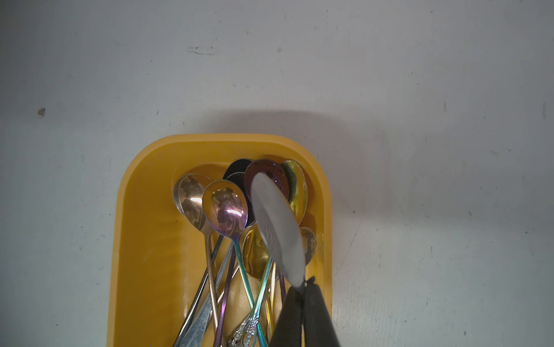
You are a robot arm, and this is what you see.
Need depth of the spot at pixel (407, 182) from the camera. I need it in inches.
about 8.1 inches
How far is the spot at pixel (114, 157) from me, looking through this camera? I need it in inches.
about 8.8 inches
What depth would a depth sensor at the camera report for the spot at pixel (403, 149)? I need it in inches.
about 8.2 inches
